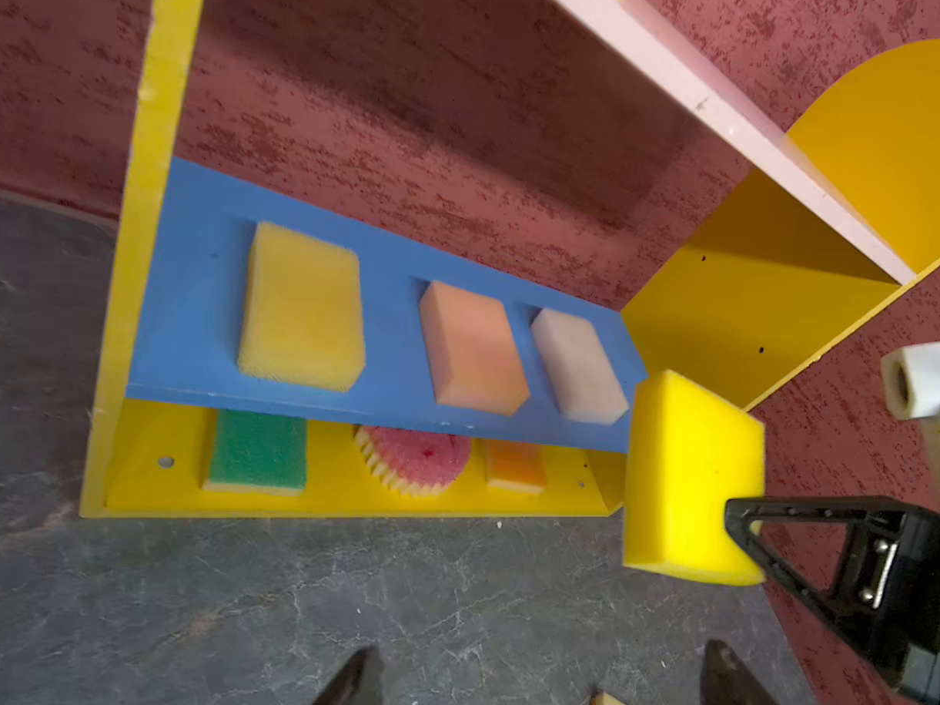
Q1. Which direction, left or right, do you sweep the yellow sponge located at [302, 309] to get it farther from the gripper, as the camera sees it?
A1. left

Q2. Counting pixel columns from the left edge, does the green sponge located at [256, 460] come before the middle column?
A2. yes

